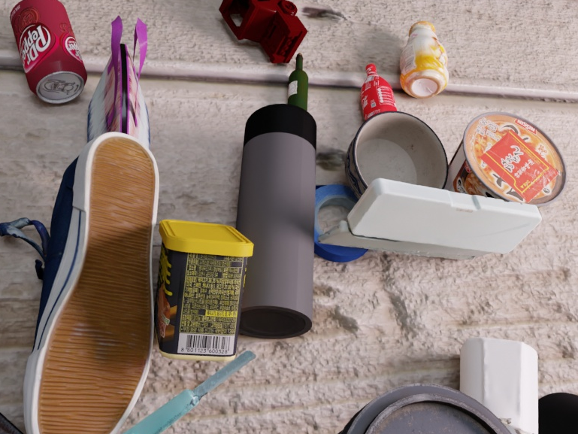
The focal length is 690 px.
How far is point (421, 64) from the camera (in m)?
0.891
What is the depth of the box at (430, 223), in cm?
71.4
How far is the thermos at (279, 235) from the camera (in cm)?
72.4
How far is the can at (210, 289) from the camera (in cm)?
62.1
